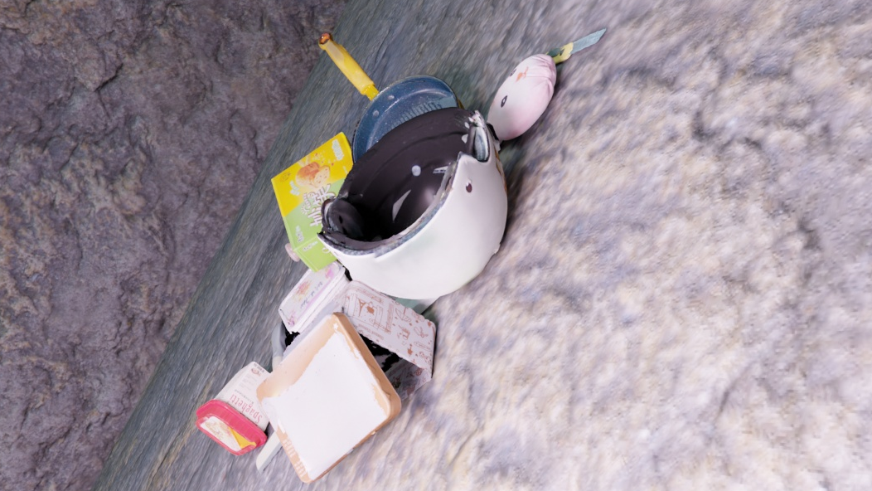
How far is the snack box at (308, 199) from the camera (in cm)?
128.5
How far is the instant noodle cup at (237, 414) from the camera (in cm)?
130.6
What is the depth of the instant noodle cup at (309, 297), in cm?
128.3
